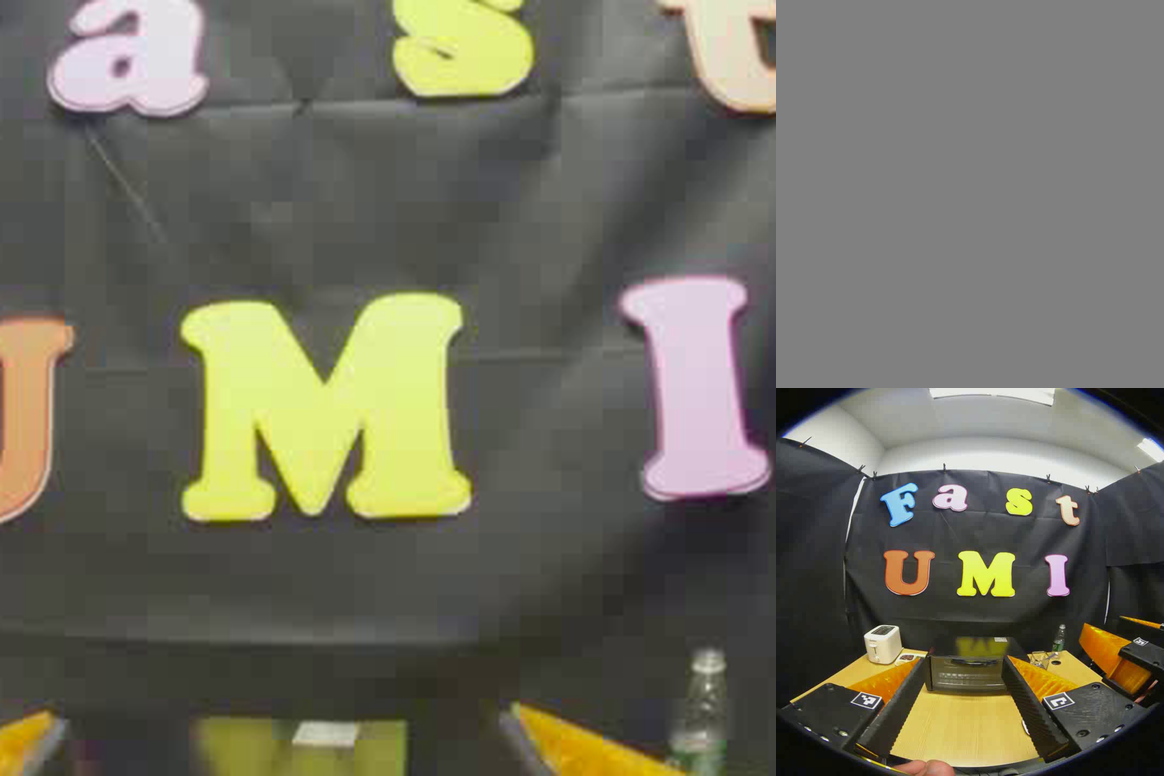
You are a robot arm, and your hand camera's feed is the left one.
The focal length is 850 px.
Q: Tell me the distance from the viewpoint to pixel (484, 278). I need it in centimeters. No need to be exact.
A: Around 107 cm.
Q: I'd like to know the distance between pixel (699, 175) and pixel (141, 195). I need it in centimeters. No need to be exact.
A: Around 77 cm.
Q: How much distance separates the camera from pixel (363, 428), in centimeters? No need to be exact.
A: Around 103 cm.
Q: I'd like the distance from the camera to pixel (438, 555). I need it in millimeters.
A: Around 987 mm.
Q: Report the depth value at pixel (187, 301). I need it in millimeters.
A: Around 1050 mm.
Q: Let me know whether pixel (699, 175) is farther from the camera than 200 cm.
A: No.
